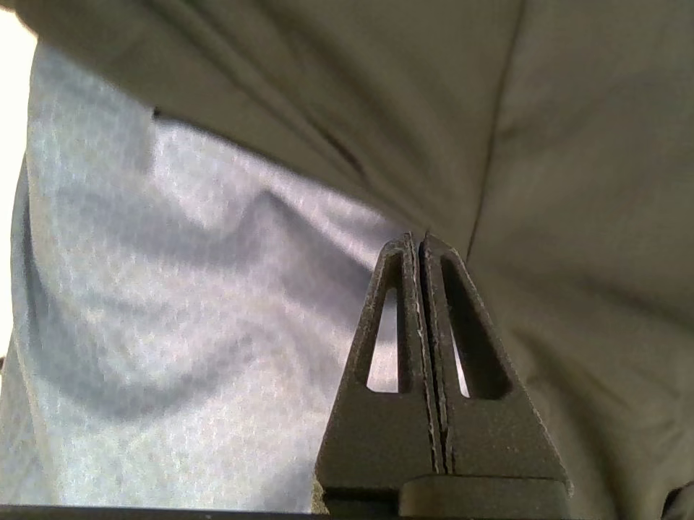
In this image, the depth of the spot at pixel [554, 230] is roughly 9.8 inches.
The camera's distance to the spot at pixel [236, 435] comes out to 9.4 inches.
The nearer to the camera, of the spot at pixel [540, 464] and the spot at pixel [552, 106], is the spot at pixel [540, 464].
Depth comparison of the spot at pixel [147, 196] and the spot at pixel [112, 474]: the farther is the spot at pixel [112, 474].
